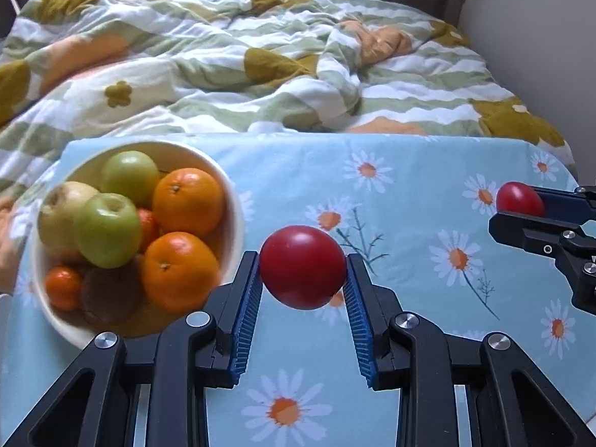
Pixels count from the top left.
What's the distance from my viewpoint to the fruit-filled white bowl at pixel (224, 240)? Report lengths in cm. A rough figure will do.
24 centimeters
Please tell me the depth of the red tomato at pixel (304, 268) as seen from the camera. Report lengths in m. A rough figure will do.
0.10 meters
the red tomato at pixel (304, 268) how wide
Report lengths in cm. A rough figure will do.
3 centimeters
